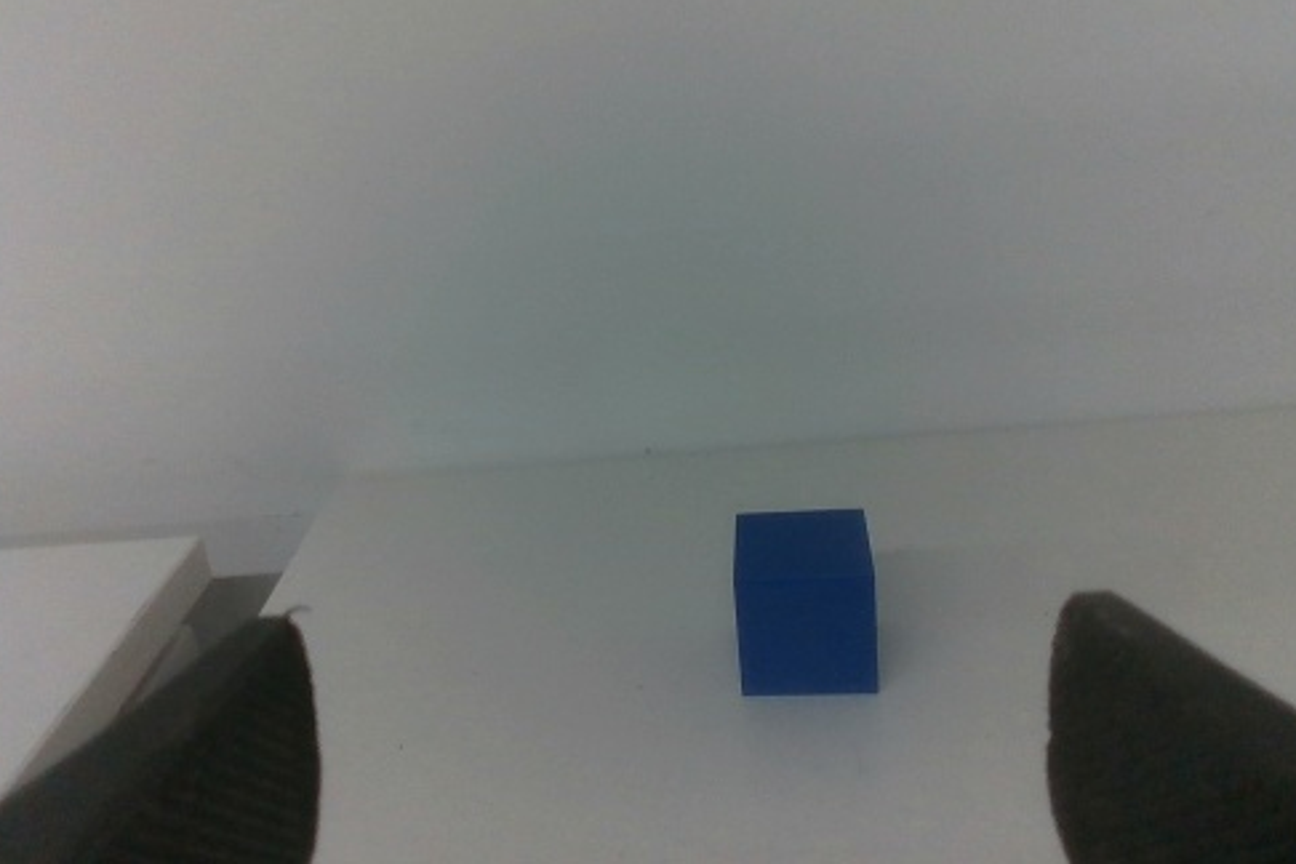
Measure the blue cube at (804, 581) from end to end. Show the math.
Actual size ≈ 6.6 cm
Endpoints: (802, 513), (808, 692)
Apparent size = √((808 − 802)² + (692 − 513)²) = 179 px
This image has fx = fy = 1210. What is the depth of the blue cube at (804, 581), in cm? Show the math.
Depth = focal length × actual size / apparent size = 1210 × 6.6 / 179 = 44.6 cm
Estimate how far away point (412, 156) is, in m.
0.592
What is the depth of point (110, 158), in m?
0.599
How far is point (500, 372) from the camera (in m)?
0.636
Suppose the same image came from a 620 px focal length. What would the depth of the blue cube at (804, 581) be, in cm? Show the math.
Depth = focal length × actual size / apparent size = 620 × 6.6 / 179 = 22.9 cm
